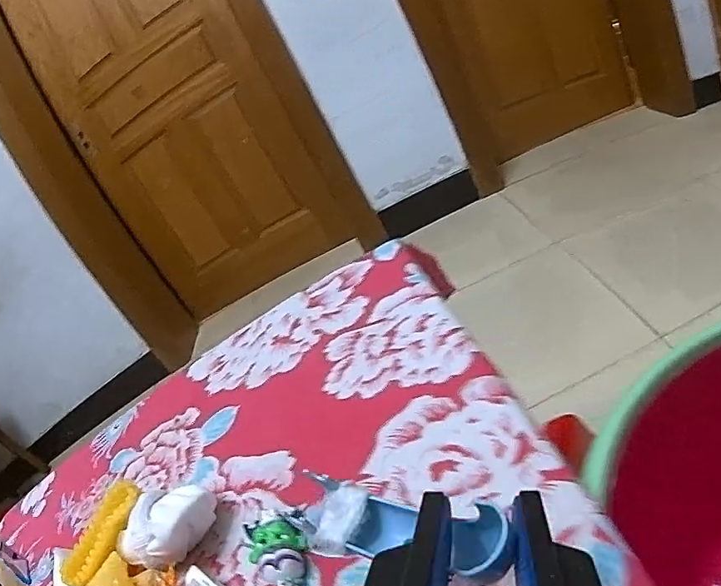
Between the spot at (363,404) and the spot at (213,40), the more distant from the lens is the spot at (213,40).
The spot at (359,419) lies at roughly 0.28 m from the camera.
The spot at (359,419) and the spot at (180,304) sit about 1.97 m from each other.
The spot at (603,12) is at a depth of 1.74 m.
From the spot at (188,543) to the spot at (363,404) it is 0.13 m.
The spot at (138,526) and the spot at (213,40) are 1.75 m apart.
